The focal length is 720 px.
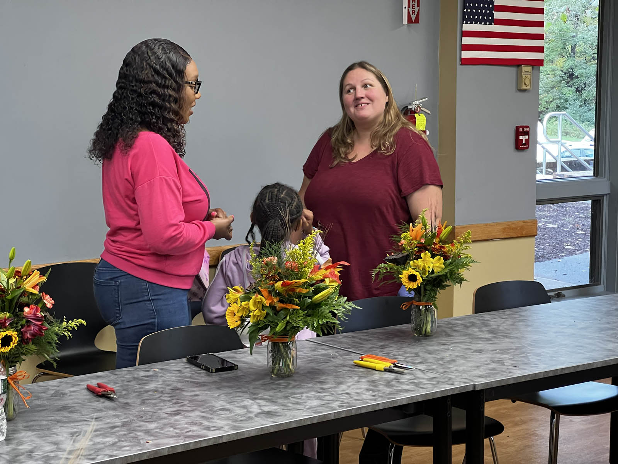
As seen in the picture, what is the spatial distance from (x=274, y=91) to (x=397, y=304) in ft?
5.96

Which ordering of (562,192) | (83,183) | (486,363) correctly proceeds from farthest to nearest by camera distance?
(562,192), (83,183), (486,363)

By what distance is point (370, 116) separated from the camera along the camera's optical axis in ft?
10.6

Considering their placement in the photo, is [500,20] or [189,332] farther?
[500,20]

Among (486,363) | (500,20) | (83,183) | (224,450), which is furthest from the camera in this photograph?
(500,20)

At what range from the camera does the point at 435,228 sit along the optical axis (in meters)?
2.68

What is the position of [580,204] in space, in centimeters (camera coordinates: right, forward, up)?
(222, 591, 22)

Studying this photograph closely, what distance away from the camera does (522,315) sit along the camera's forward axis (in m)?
2.87

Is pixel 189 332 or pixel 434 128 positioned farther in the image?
pixel 434 128

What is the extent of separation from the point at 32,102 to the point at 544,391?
9.06 ft

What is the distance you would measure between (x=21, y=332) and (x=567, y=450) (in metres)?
2.86

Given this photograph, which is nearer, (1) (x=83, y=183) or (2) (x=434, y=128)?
(1) (x=83, y=183)

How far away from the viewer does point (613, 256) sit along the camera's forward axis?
5.95 m

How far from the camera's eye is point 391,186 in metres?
3.22

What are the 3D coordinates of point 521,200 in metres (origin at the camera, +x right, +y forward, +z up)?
(1.50, 5.11, 0.22)

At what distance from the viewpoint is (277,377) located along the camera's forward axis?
207 cm

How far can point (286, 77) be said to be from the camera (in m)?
4.31

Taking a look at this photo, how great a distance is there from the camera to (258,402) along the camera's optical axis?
1.86 metres

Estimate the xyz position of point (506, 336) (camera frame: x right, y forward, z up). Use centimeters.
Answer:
(69, 252, -37)

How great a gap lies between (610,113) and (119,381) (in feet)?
16.5

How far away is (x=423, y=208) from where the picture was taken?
3.20 metres

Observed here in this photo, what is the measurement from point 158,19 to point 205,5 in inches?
11.4

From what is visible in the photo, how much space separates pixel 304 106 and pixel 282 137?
24 cm
